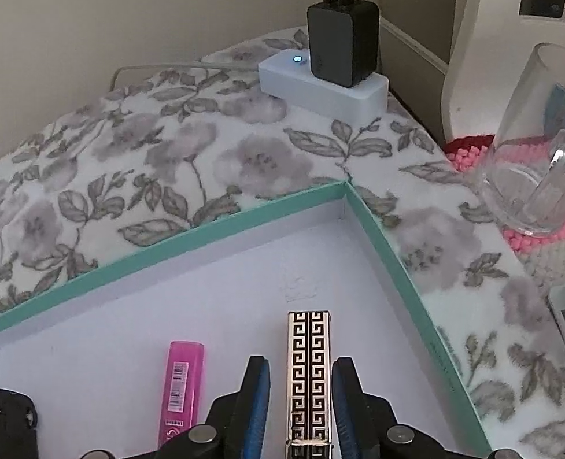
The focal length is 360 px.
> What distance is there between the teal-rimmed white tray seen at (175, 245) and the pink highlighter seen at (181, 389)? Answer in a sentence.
The Euclidean distance from the teal-rimmed white tray seen at (175, 245) to the pink highlighter seen at (181, 389) measures 8.2 cm.
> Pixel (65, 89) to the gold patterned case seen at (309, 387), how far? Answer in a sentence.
The vector from pixel (65, 89) to the gold patterned case seen at (309, 387) has a length of 48.3 cm.
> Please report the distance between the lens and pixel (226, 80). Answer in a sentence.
Looking through the camera, pixel (226, 80) is about 35.8 cm away.
